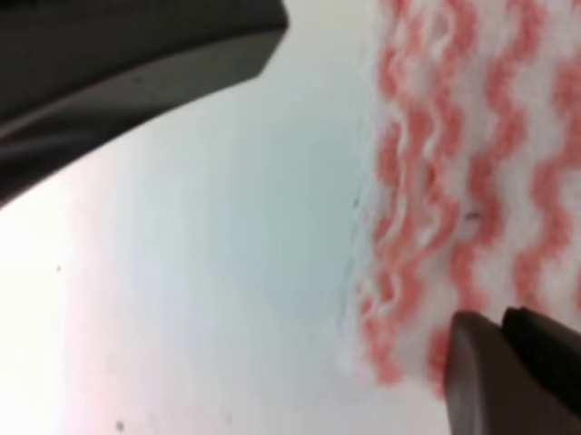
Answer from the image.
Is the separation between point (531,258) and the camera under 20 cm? Yes
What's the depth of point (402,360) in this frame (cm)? 14.7 cm
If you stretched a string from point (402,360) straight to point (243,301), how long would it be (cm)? 5.0 cm
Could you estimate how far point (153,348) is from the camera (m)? 0.185 m
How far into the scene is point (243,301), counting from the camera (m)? 0.168 m
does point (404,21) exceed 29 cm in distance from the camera No
